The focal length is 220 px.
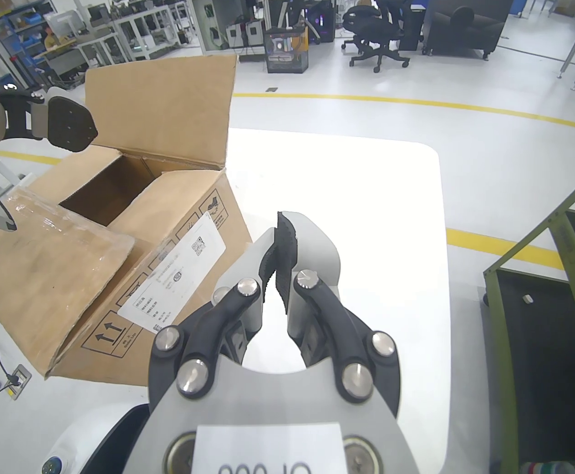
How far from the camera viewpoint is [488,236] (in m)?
0.99

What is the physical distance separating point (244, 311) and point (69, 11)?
6324 mm

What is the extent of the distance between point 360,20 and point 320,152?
2875mm

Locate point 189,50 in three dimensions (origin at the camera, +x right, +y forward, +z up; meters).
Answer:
(-1.810, 3.685, 3.436)

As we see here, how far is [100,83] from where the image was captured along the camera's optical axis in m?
0.28

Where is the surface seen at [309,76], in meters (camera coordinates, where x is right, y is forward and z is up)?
(0.229, 2.291, 1.758)

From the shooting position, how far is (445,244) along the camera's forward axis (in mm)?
343

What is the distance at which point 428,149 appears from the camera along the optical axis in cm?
47.5

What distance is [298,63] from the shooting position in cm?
233.1

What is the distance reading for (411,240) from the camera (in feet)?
1.16

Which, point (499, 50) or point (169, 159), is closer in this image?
point (169, 159)

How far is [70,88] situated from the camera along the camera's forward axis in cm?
345.9

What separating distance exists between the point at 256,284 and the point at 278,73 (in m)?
3.04

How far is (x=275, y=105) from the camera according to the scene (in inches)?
78.04

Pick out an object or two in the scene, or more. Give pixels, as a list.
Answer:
- white label [173, 279]

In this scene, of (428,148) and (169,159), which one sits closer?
(169,159)

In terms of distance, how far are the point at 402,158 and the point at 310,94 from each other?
6.486 ft
